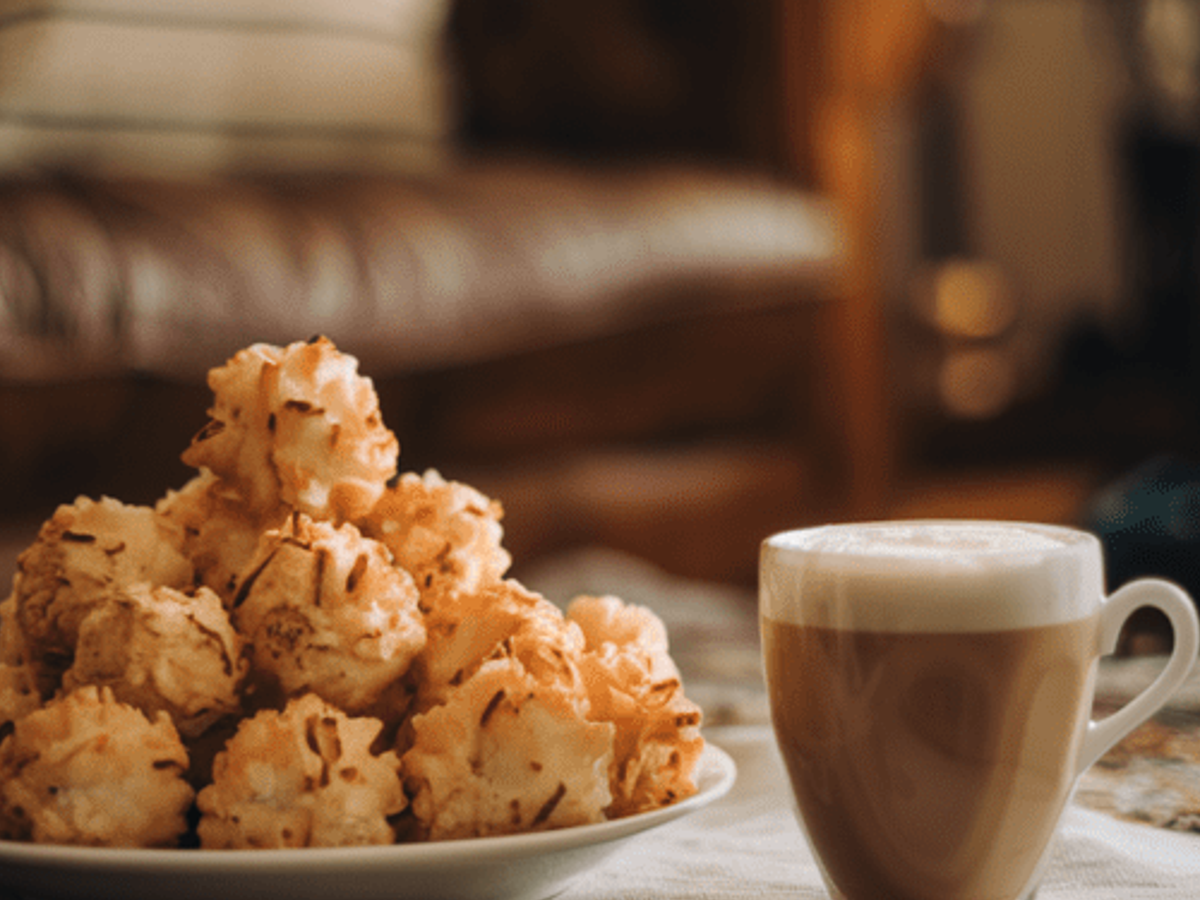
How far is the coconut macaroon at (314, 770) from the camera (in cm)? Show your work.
Edges: (197, 795), (405, 795)
True size ≈ 5.0 cm
Size in pixels = 405 - 197 = 208 px
Focal length ≈ 2350 px
Distance = focal length × true size / size in pixels = 2350 × 5.0 / 208 = 56.5 cm
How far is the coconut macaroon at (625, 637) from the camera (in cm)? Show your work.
Edges: (566, 615), (669, 654)
True size ≈ 3.0 cm
Size in pixels = √((669 - 566)² + (654 - 615)²) = 110 px
Distance = focal length × true size / size in pixels = 2350 × 3.0 / 110 = 64.1 cm
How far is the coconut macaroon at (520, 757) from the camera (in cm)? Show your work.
Edges: (400, 757), (612, 757)
True size ≈ 5.1 cm
Size in pixels = 612 - 400 = 212 px
Distance = focal length × true size / size in pixels = 2350 × 5.1 / 212 = 56.5 cm
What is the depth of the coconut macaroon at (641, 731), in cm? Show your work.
Edges: (629, 649), (663, 808)
True size ≈ 4.1 cm
Size in pixels = √((663 - 629)² + (808 - 649)²) = 163 px
Distance = focal length × true size / size in pixels = 2350 × 4.1 / 163 = 59.1 cm
